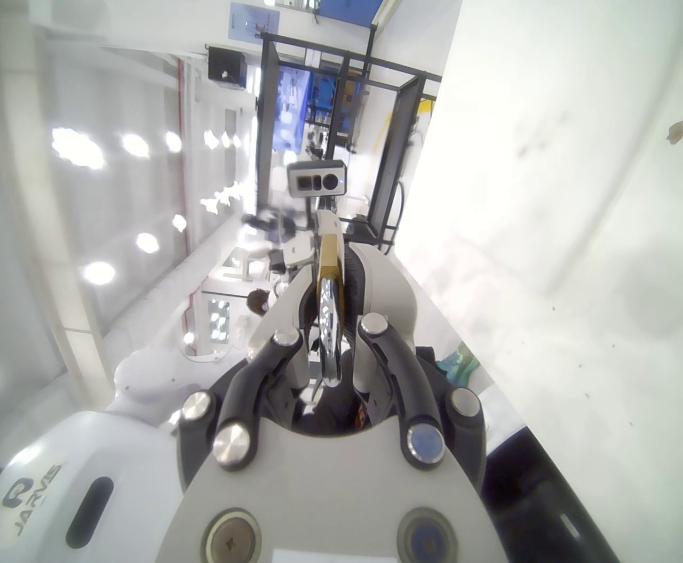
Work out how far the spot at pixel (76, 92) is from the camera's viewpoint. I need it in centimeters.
264.9 cm
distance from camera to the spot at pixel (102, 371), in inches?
113.8 in
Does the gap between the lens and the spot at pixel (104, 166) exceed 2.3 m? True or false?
true
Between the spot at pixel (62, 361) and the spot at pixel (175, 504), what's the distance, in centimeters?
421.2 cm
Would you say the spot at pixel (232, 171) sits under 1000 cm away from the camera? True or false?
true
